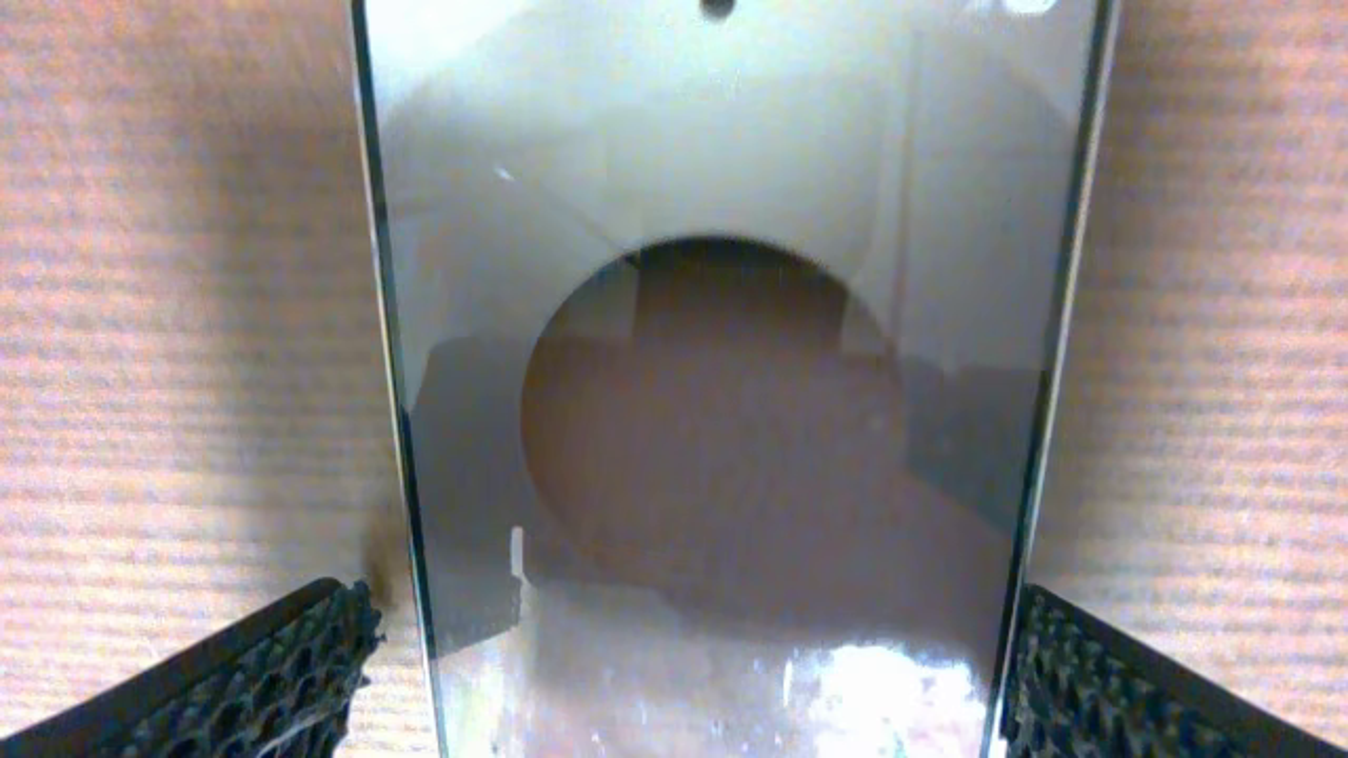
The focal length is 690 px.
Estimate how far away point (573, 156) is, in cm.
7.9
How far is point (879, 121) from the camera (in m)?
0.077
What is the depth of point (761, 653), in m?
0.097
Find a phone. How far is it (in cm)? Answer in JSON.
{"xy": [727, 203], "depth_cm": 8.0}
